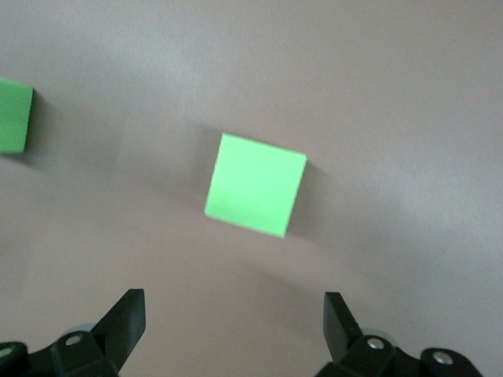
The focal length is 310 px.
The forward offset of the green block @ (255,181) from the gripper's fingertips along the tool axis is 5.8 cm.
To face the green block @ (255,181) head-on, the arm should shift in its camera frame up.
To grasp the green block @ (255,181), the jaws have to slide right.
